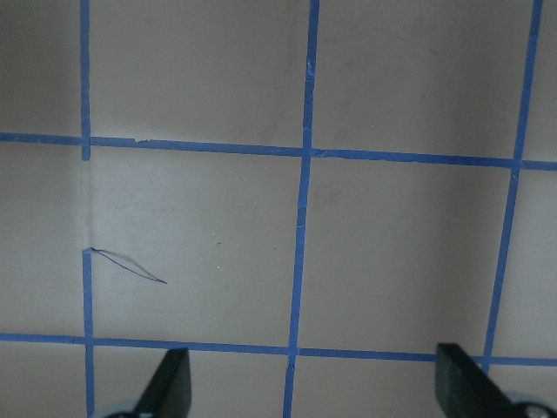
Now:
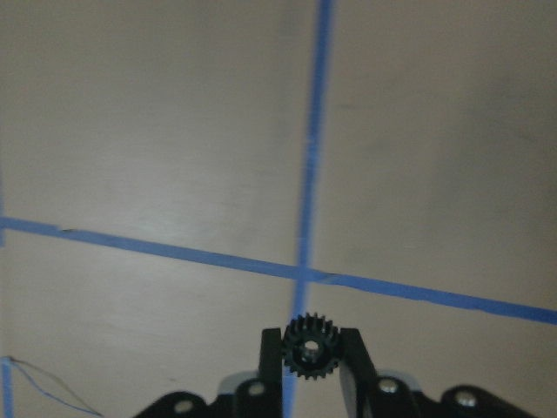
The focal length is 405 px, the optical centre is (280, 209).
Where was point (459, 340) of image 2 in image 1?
[335, 179]
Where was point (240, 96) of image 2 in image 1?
[183, 43]
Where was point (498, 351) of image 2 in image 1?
[358, 182]
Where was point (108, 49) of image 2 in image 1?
[94, 21]
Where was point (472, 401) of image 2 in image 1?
on the gripper
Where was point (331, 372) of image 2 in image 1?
on the gripper
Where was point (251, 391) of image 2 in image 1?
on the gripper
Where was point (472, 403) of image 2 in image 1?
on the gripper
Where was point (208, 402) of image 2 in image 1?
on the gripper
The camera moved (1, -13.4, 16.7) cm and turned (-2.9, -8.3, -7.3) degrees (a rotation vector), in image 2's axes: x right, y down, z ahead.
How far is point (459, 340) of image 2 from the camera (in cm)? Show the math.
In image 1: (335, 179)
Lens distortion: small
Corrected for the turn = (335, 179) rotated by (2.9, 8.3, 7.3) degrees = (402, 168)
Shift in y = 168 − 340 = -172 px
Pixels from centre = 168 − 209 = -41 px
Depth = (focal length × move down − pixels from centre × move ahead) / shift = (405 × (-13.4) − (-41) × 16.7) / (-172) = (-5427 − (-684.7)) / (-172) = -4742.3 / (-172) = 27.6 cm
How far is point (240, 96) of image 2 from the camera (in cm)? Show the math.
In image 1: (183, 43)
Lens distortion: small
Corrected for the turn = (183, 43) rotated by (2.9, 8.3, 7.3) degrees = (265, 15)
Shift in y = 15 − 96 = -81 px
Pixels from centre = 15 − 209 = -194 px
Depth = (focal length × move down − pixels from centre × move ahead) / shift = (405 × (-13.4) − (-194) × 16.7) / (-81) = (-5427 − (-3239.8)) / (-81) = -2187.2 / (-81) = 27.0 cm
